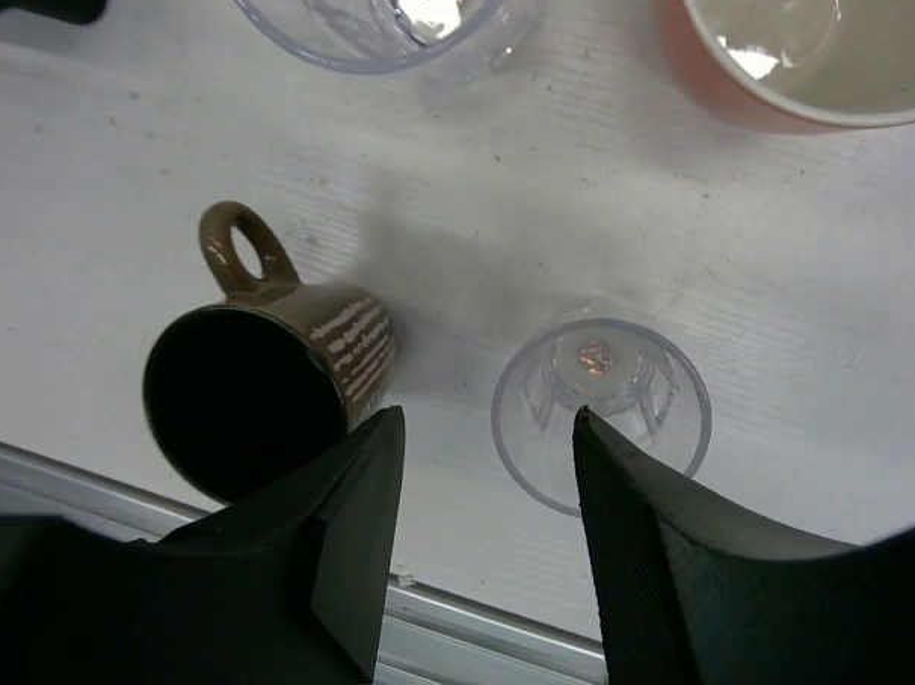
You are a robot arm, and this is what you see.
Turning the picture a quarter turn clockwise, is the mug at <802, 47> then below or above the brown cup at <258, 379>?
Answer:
below
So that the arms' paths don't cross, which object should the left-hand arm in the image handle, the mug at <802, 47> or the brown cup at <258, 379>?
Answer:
the brown cup
